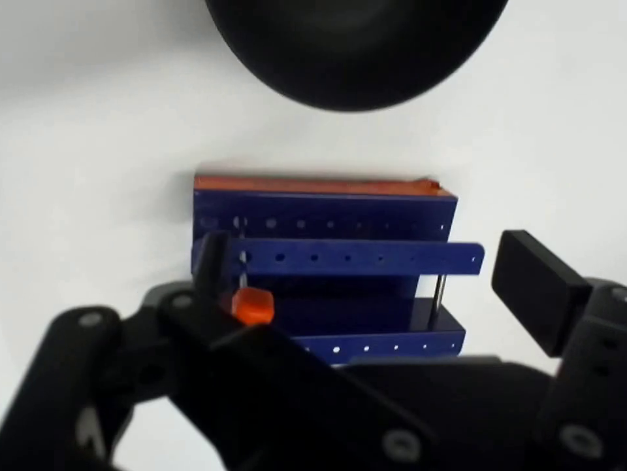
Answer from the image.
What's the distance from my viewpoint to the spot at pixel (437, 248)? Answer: It's about 13.2 in away.
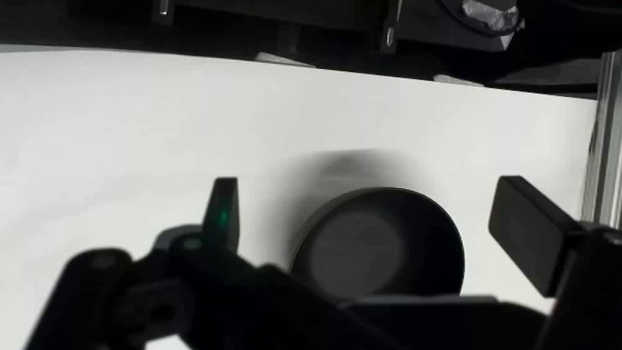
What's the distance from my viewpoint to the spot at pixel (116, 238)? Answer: It's about 15.6 in away.
